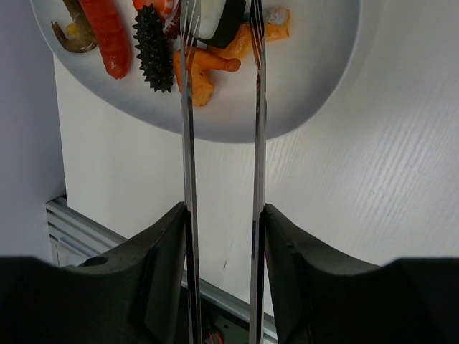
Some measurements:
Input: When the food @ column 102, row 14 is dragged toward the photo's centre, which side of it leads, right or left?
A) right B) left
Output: A
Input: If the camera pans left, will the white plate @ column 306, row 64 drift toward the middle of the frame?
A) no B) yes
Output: A
